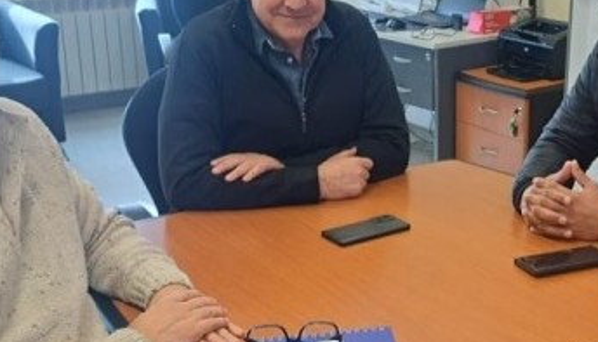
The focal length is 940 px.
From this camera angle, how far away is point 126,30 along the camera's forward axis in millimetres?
6259

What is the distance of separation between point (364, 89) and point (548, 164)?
489 mm

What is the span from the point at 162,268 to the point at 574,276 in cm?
71

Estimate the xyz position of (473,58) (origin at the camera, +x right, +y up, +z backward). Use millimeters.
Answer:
(805, 522, -4304)

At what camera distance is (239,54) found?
2.16m

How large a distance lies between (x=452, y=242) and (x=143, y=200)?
10.1ft

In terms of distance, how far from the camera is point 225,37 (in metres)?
2.17

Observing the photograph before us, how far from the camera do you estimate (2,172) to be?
1490 millimetres

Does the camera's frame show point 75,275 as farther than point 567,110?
No

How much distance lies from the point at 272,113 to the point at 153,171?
33 cm

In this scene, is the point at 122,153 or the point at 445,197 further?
the point at 122,153

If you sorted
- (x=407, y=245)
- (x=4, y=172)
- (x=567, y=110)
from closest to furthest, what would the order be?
(x=4, y=172), (x=407, y=245), (x=567, y=110)

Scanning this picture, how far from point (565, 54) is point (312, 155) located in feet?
7.08

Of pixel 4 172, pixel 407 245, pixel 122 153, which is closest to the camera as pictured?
pixel 4 172

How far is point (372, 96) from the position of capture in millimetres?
2283

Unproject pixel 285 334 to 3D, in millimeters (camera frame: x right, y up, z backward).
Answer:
(-19, -248, -1430)

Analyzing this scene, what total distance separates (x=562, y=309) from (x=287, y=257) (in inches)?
21.1

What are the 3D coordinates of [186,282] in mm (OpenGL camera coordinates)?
(-185, -187, -1607)

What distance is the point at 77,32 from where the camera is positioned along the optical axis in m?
6.09

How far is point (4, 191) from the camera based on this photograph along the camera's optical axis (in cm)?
147

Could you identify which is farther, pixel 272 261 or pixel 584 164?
pixel 584 164

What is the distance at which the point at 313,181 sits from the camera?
2.05 m

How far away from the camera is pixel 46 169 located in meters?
1.58
